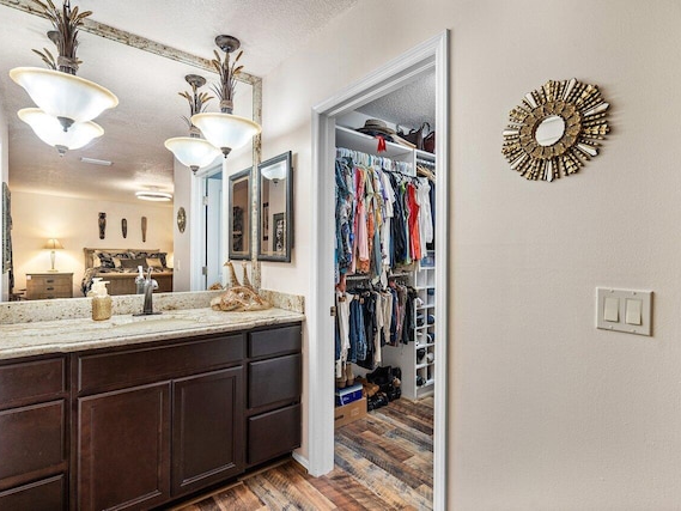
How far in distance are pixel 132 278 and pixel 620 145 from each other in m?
2.32

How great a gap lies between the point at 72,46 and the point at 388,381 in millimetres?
3115

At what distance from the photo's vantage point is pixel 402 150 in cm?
319

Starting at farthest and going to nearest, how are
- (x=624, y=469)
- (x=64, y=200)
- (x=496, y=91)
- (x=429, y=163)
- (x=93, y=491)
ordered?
(x=429, y=163)
(x=64, y=200)
(x=93, y=491)
(x=496, y=91)
(x=624, y=469)

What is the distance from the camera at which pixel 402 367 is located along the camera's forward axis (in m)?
3.37

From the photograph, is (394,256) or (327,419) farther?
(394,256)

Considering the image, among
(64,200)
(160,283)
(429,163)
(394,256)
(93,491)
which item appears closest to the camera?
(93,491)

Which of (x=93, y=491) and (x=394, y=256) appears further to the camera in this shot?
(x=394, y=256)

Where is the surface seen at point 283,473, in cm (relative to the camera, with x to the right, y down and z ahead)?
(-34, 129, 217)

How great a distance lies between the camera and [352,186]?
2651 mm

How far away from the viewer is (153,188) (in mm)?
2266

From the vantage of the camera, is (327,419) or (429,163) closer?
(327,419)

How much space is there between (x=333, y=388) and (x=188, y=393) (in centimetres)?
84

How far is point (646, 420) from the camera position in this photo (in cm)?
99

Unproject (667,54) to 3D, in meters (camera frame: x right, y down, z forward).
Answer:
(0.82, -0.50, 0.96)

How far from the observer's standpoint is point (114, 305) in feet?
6.82

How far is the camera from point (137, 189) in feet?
7.23

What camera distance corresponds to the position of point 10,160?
5.97 ft

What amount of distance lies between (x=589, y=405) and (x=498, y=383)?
0.89 ft

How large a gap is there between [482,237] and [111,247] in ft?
6.34

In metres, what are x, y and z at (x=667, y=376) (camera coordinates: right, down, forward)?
(0.82, 0.30, 0.96)

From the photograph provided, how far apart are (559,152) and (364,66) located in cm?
109

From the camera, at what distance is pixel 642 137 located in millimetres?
995
